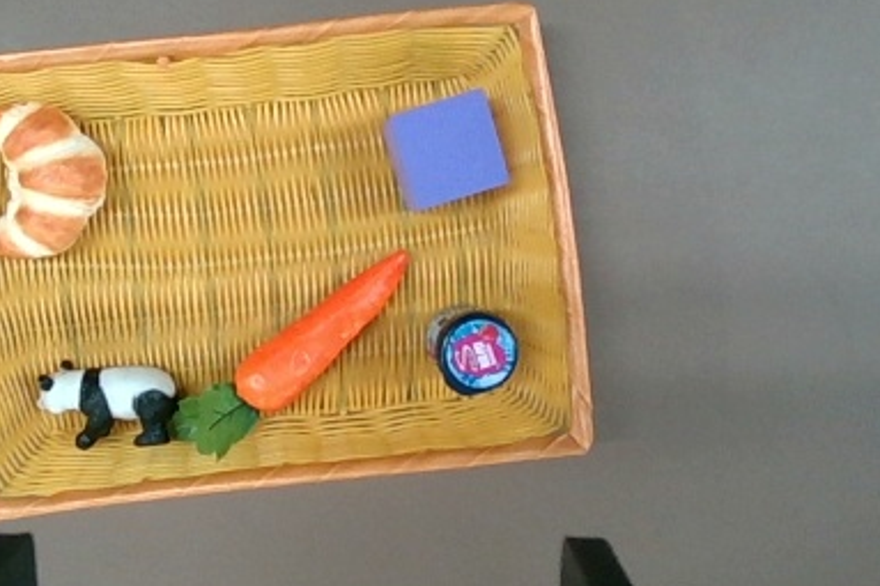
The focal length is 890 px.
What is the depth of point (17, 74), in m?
0.55
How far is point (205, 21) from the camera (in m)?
0.60
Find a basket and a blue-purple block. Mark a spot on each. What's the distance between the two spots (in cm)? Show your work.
Basket: pixel (251, 196), depth ≈ 60.5 cm
Blue-purple block: pixel (446, 150), depth ≈ 54.7 cm
Gap across the image ≈ 12.9 cm
Depth gap = 60.5 - 54.7 = 5.8 cm
Total distance = √(gap across the image² + depth gap²) = √(12.9² + 5.8²) = 14.1 cm
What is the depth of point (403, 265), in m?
0.60
